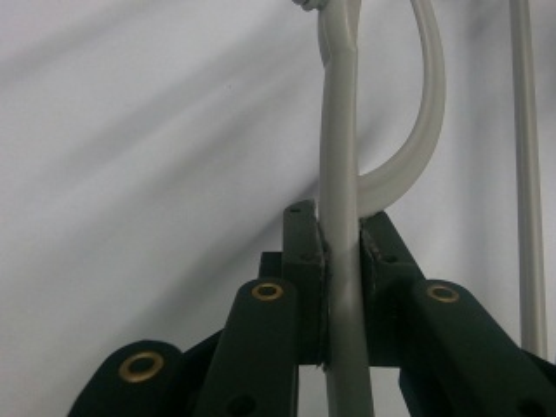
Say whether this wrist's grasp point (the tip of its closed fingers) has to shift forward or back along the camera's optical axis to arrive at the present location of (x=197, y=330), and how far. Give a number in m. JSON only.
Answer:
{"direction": "forward", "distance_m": 0.026}

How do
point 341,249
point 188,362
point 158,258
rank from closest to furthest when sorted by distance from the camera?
1. point 188,362
2. point 341,249
3. point 158,258

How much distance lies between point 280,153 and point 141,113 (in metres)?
0.066

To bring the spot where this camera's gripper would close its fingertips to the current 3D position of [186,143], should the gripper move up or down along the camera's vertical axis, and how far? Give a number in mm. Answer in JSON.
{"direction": "up", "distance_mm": 36}

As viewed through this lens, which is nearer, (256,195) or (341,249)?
(341,249)

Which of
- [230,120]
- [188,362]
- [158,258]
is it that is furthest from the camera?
[230,120]

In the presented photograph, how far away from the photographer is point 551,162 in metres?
0.176

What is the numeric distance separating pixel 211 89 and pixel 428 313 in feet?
0.499

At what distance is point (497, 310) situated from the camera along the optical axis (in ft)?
0.478

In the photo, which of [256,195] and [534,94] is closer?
[256,195]

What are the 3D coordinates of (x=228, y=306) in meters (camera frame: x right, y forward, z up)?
(-0.018, 0.143, -0.037)

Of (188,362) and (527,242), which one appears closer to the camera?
(188,362)

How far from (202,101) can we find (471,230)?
0.445ft

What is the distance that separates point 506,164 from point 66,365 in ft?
0.662

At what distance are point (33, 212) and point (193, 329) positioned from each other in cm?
8.0

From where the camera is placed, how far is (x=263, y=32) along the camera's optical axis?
0.199 meters

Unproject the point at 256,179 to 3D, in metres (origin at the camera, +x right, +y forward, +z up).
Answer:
(-0.009, 0.164, 0.012)

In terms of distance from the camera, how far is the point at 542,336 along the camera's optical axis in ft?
0.456

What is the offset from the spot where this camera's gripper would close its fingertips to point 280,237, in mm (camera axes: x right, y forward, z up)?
(-15, 41, -4)

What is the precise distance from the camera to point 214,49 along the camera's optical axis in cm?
19.2

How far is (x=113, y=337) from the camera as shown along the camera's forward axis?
0.449 ft

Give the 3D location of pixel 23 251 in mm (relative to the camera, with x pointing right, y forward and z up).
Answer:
(-96, 148, -16)

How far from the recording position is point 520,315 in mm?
146

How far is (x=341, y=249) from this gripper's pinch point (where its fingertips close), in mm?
28

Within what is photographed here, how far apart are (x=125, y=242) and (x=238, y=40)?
4.57 inches

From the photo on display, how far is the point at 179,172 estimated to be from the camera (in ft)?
0.538

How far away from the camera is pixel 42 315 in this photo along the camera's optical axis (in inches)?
5.47
